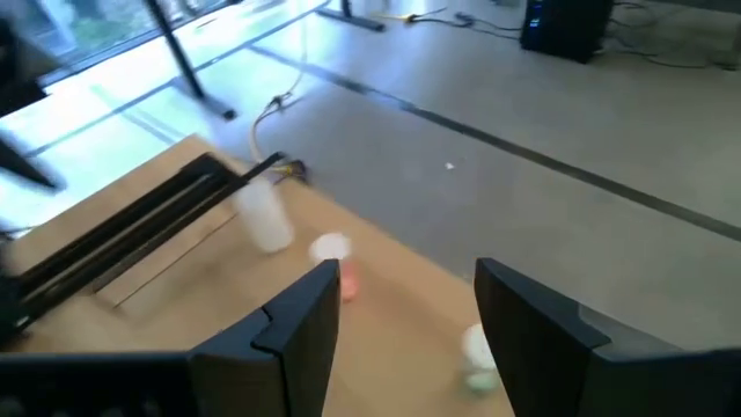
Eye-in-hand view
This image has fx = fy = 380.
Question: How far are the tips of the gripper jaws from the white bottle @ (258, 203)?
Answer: About 23.0 cm from the white bottle @ (258, 203).

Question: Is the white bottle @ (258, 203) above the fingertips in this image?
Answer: Yes.

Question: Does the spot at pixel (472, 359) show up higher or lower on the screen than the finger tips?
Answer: In the camera image, the spot at pixel (472, 359) appears lower than the finger tips.

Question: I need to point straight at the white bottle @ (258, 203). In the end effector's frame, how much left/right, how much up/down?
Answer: Move the gripper 11.0 cm to the left and 4.9 cm down.

